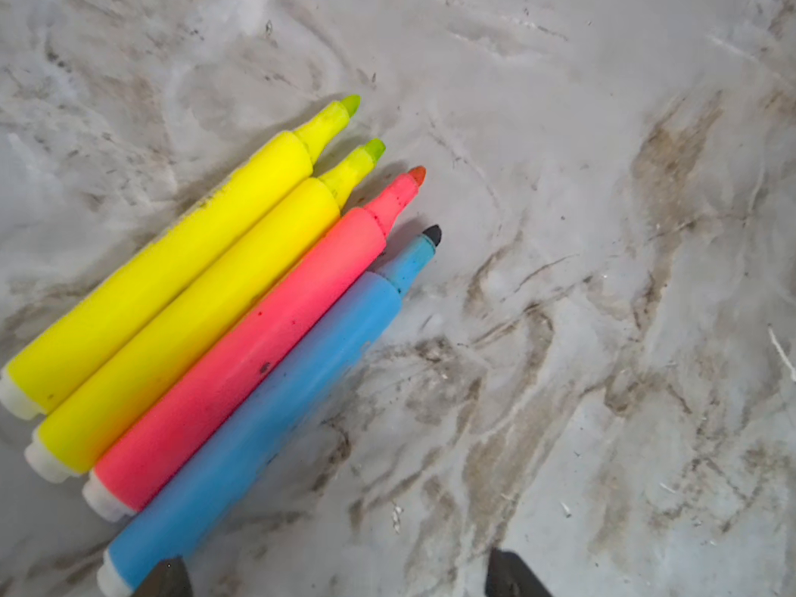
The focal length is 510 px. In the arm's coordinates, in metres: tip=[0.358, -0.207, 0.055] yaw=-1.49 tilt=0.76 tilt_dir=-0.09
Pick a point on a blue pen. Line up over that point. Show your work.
Blue pen: at (213, 480)
Going straight down, the gripper lands at: (312, 551)
Gap right in the picture ≈ -0.026 m
Gap up in the picture ≈ 0.017 m
Picture right, in the arm's axes = (cos(yaw), sin(yaw)) = (cos(-1.49), sin(-1.49)) = (0.081, -0.997)
Picture up, in the arm's axes = (-sin(yaw), cos(yaw)) = (0.997, 0.081)
Move = gap right × picture right + gap up × picture up = -0.026 × (0.081, -0.997) + 0.017 × (0.997, 0.081) = (0.015, 0.027) m
Goal = tip + move = (0.358, -0.207) + (0.015, 0.027) = (0.373, -0.180) m
Length of the move = √(0.015² + 0.027²) = 0.031 m
Lined up already (within 0.02 m)? 0.031 ≥ 0.02, so no
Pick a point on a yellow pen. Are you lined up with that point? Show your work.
Yellow pen: at (82, 427)
Going straight down, the gripper lands at: (312, 551)
Gap right in the picture ≈ -0.057 m
Gap up in the picture ≈ 0.029 m
Picture right, in the arm's axes = (cos(yaw), sin(yaw)) = (cos(-1.49), sin(-1.49)) = (0.081, -0.997)
Picture up, in the arm's axes = (-sin(yaw), cos(yaw)) = (0.997, 0.081)
Move = gap right × picture right + gap up × picture up = -0.057 × (0.081, -0.997) + 0.029 × (0.997, 0.081) = (0.024, 0.059) m
Goal = tip + move = (0.358, -0.207) + (0.024, 0.059) = (0.382, -0.148) m
Length of the move = √(0.024² + 0.059²) = 0.064 m
Lined up (within 0.02 m)? 0.064 ≥ 0.02, so no
